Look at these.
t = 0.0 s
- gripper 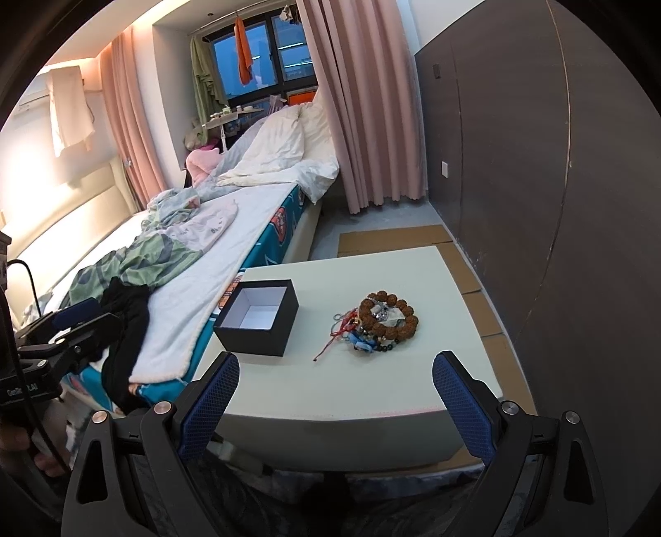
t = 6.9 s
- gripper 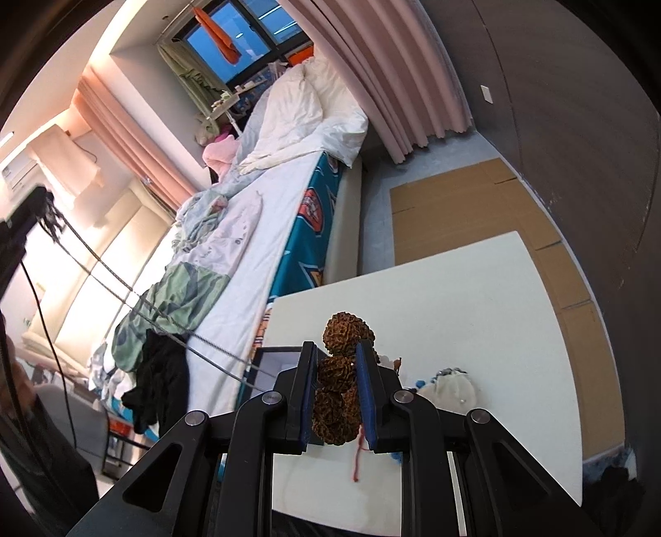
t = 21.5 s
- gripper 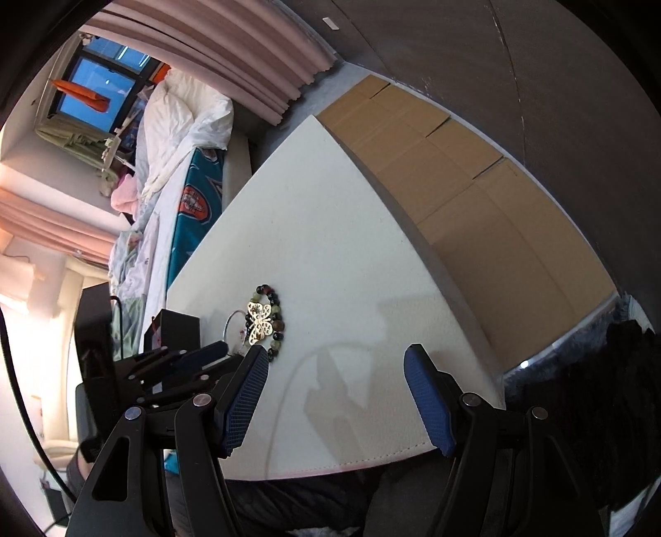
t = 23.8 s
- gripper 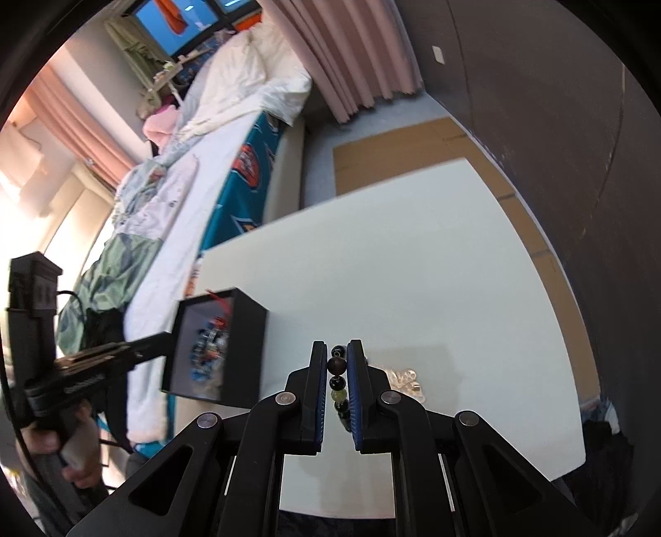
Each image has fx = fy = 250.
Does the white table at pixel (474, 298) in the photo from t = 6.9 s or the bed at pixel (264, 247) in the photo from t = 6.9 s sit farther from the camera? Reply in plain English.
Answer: The bed is more distant.
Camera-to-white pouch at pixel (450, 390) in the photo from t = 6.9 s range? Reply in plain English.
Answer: Approximately 218 mm.
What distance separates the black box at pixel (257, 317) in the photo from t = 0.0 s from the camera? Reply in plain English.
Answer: The camera is 437 mm from the black box at pixel (257, 317) in the photo from t = 0.0 s.
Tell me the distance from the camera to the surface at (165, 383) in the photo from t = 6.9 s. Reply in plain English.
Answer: Looks like 445 mm.
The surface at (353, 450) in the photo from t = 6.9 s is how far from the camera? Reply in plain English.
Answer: The camera is 243 mm from the surface at (353, 450) in the photo from t = 6.9 s.
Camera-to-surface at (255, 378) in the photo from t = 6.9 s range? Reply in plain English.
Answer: It's 322 mm away.
